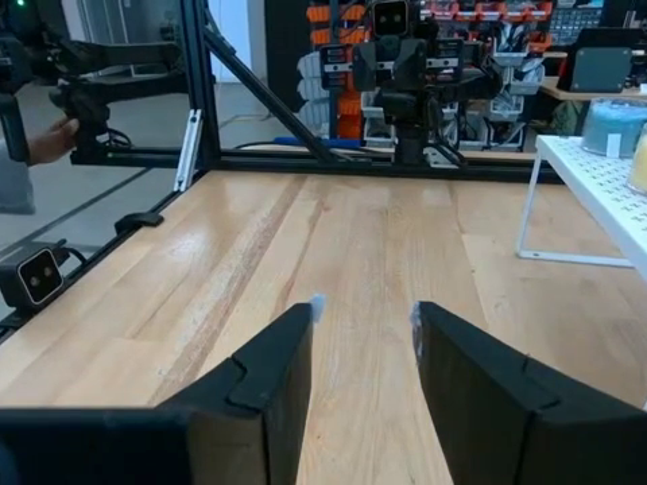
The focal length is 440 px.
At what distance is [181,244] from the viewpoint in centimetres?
54.4

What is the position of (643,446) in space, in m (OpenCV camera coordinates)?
(0.030, 0.019, 0.040)

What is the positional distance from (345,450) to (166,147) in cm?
83.2

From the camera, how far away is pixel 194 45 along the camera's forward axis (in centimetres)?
71.1

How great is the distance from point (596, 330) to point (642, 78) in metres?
2.47

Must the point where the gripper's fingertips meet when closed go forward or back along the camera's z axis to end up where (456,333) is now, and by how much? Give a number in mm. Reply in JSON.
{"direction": "back", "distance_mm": 24}

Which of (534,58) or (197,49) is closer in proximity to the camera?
(197,49)

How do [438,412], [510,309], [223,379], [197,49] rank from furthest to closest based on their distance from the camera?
[197,49] → [510,309] → [438,412] → [223,379]

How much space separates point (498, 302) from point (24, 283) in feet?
1.47

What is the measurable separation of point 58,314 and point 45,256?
0.192ft

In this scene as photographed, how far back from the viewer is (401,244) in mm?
535

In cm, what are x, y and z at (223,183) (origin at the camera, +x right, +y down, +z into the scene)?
(-17.2, -10.0, 74.5)

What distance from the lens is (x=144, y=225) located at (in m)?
0.59

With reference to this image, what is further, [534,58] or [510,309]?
[534,58]

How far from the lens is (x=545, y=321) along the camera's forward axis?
396mm

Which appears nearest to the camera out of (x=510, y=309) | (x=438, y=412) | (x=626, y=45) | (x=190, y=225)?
(x=438, y=412)

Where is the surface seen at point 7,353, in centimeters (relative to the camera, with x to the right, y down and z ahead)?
(-27.1, 9.5, 36.7)

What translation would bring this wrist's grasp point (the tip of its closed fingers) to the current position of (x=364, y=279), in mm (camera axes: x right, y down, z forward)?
(34, 20, 355)

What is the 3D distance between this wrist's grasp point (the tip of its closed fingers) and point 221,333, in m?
0.30

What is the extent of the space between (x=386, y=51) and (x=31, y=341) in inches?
19.98

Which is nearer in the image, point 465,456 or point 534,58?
point 465,456

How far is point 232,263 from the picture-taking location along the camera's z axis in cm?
50.0

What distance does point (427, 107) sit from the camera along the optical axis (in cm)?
69.3

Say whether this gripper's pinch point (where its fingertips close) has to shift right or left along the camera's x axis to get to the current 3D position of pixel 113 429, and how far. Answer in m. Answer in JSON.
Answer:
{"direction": "left", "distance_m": 0.027}

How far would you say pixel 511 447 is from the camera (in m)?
0.06

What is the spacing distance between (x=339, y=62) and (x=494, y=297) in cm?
37.0

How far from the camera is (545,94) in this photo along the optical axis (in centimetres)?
221.6
